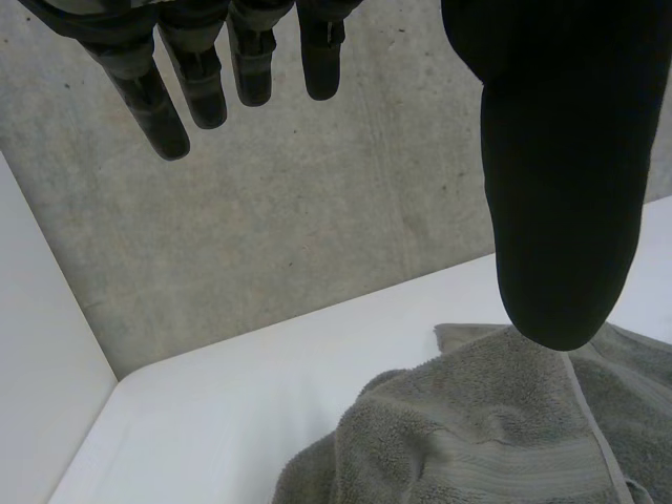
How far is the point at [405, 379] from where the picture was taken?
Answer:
35.1 cm
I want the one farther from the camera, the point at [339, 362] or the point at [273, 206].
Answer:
The point at [273, 206]
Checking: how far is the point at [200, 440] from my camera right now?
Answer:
53.4 cm
